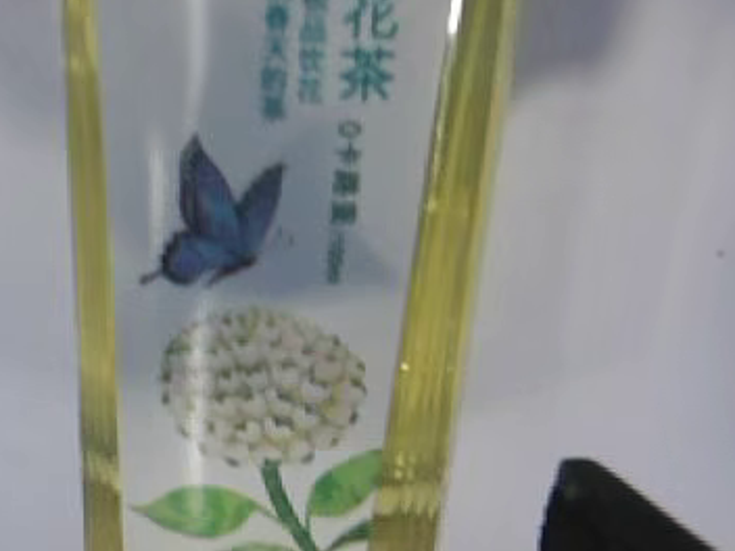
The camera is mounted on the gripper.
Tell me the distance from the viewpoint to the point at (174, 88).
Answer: roughly 5 in
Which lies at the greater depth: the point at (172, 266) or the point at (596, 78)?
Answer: the point at (596, 78)
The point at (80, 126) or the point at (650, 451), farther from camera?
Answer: the point at (650, 451)
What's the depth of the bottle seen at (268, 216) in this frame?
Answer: roughly 5 in
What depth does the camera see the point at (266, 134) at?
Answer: roughly 5 in
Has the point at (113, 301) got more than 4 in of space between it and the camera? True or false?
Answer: true
